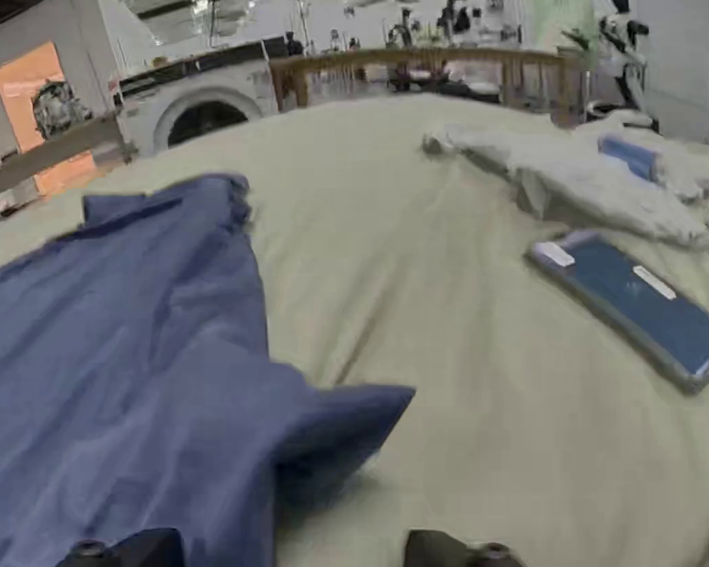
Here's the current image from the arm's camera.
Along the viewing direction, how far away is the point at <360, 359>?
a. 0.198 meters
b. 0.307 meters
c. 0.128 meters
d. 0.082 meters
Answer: a
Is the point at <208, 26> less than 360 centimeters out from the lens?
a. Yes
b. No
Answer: b
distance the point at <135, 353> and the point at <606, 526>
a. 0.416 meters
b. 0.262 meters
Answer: b
